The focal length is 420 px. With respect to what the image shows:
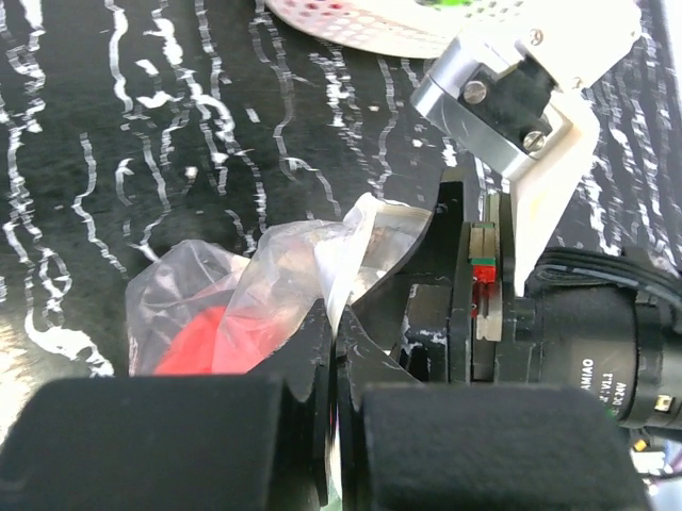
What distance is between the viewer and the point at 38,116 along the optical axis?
8.89 inches

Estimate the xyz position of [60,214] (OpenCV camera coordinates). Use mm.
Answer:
(-157, -25, 228)

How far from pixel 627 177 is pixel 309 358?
56.7cm

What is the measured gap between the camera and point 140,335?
0.792ft

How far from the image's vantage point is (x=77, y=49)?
0.24 meters

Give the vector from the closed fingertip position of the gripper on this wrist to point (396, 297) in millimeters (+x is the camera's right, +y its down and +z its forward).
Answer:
(23, -5, 9)

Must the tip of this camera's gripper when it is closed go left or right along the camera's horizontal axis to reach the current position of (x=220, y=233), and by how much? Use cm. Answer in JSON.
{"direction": "left", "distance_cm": 7.8}

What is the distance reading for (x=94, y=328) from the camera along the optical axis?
23.4cm

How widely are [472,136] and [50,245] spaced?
0.23 metres

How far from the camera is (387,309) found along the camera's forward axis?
0.516 ft

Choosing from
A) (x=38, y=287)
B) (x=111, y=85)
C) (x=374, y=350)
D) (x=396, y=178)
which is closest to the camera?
(x=374, y=350)

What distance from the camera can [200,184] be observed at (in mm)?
266

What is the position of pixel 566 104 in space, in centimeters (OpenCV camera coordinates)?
(6.0, -4.1, 11.0)

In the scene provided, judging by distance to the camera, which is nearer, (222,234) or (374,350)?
(374,350)

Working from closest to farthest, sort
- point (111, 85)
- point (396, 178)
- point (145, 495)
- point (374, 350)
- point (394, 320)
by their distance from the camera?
point (145, 495) → point (374, 350) → point (394, 320) → point (111, 85) → point (396, 178)

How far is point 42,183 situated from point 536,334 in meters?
0.25

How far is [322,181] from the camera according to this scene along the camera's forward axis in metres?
0.31

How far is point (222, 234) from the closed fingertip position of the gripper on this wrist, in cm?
14.8

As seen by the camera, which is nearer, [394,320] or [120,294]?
[394,320]

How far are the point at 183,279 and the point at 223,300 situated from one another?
2.8 centimetres

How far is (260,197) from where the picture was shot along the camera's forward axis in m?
0.28

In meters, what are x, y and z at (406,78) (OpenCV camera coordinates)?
(0.054, -0.154, 0.351)

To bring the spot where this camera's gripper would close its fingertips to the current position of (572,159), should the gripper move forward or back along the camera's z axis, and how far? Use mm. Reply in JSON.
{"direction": "back", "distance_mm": 34}

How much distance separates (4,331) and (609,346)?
274 millimetres

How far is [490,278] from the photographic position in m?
0.13

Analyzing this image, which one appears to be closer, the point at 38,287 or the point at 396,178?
the point at 38,287

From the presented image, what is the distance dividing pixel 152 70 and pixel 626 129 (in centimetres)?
54.4
